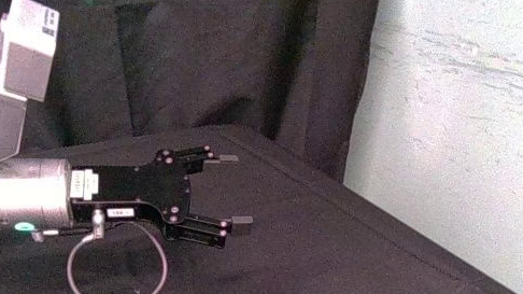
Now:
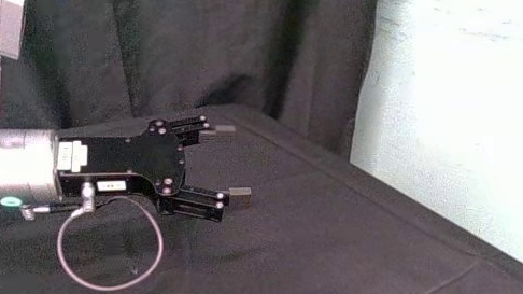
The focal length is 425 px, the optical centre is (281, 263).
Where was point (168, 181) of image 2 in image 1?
[175, 209]
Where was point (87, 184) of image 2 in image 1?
[98, 211]
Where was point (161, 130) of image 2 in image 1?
[168, 160]
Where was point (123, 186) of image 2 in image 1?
[131, 213]
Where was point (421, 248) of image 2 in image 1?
[412, 272]
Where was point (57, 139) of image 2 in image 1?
[70, 168]
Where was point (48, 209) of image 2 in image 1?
[58, 232]
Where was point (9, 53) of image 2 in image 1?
[35, 96]
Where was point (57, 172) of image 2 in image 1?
[70, 200]
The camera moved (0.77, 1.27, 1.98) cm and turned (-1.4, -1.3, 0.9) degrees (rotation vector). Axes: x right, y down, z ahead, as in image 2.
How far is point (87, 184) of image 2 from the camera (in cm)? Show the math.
Match in image 1: (98, 211)
Lens distortion: small
With the camera's turn undone = (98, 211) rotated by (1.4, 1.3, -0.9) degrees = (108, 204)
Shift in x = 108 − 87 = 21 px
Pixels from centre = 108 − 281 = -173 px
Depth = (focal length × move right − pixels from centre × move ahead) / shift = (425 × 0.77 − (-173) × 1.98) / 21 = (327.25 − (-342.54)) / 21 = 669.79 / 21 = 31.9 cm
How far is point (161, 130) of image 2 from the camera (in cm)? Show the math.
Match in image 1: (168, 160)
Lens distortion: small
With the camera's turn undone = (168, 160) rotated by (1.4, 1.3, -0.9) degrees = (176, 151)
Shift in y = 151 − 130 = 21 px
Pixels from centre = 151 − 263 = -112 px
Depth = (focal length × move down − pixels from centre × move ahead) / shift = (425 × 1.27 − (-112) × 1.98) / 21 = (539.75 − (-221.76)) / 21 = 761.51 / 21 = 36.3 cm
